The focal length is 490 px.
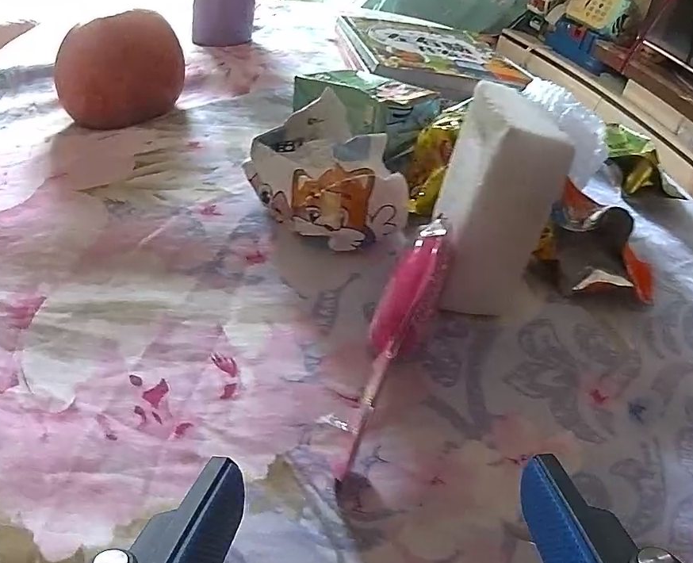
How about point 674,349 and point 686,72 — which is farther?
point 686,72

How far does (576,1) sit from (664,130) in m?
0.644

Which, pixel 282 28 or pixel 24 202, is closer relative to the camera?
pixel 24 202

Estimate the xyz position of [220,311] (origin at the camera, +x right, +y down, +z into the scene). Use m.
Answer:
(-0.054, 0.012, 0.207)

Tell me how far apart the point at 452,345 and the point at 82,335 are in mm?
160

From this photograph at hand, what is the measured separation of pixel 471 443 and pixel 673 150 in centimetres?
141.2

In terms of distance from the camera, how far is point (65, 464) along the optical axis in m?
0.147

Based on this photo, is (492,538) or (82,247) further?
(82,247)

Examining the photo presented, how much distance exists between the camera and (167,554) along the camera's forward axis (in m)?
0.075

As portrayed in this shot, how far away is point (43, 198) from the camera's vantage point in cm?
26.7

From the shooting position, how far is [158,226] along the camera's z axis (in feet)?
0.814

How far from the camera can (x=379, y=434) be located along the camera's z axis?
0.171m

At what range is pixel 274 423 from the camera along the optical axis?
17.0 centimetres

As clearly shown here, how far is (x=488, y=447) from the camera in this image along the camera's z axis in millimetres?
172

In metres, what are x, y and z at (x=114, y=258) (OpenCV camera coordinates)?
(-0.115, -0.014, 0.227)

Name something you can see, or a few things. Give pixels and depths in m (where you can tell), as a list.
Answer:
- orange fruit (119, 67): 0.306 m
- pink brush (403, 310)
- torn cartoon paper (331, 189)

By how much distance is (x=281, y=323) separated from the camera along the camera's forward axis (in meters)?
0.202

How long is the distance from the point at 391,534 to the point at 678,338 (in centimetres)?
20.4
